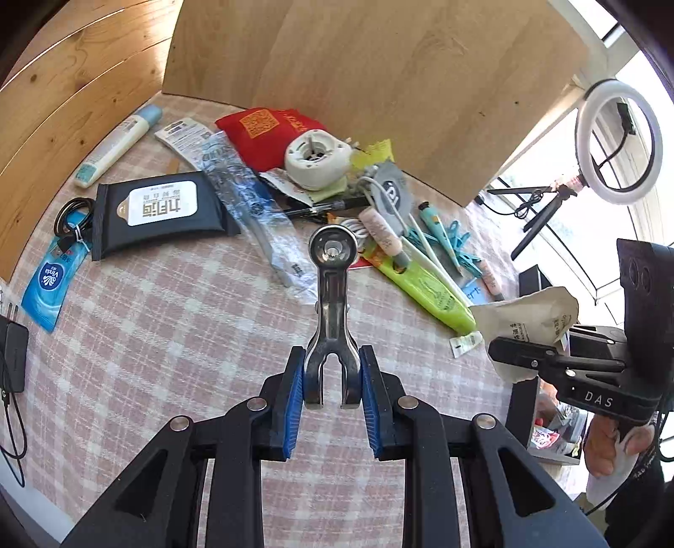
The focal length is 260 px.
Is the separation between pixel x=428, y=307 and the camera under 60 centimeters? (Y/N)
Y

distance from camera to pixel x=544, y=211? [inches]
roughly 13.6 inches

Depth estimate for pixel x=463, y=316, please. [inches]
roughly 10.4 inches

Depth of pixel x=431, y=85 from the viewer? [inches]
roughly 9.6 inches

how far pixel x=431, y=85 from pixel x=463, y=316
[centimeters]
roughly 29.4 centimeters

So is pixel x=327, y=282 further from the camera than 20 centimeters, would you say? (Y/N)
N

